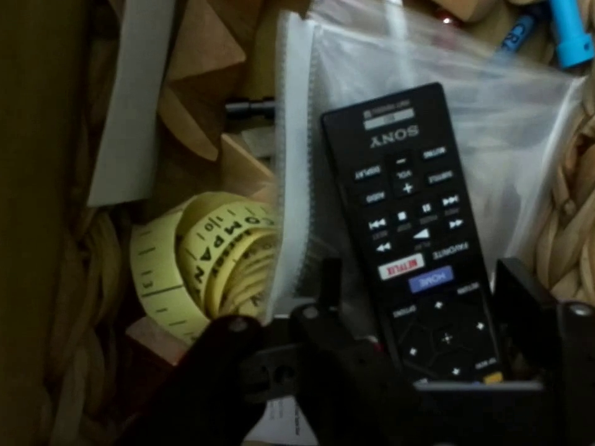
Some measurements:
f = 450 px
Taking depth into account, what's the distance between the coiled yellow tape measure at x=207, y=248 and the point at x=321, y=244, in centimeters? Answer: 3.9 centimeters
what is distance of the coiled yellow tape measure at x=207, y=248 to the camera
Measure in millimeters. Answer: 144 millimeters
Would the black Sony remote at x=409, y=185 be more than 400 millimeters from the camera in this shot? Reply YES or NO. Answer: NO
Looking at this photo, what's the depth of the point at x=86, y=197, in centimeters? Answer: 12.7 centimeters
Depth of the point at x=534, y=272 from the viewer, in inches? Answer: 6.9 inches
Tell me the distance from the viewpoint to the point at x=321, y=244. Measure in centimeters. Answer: 15.8 centimeters
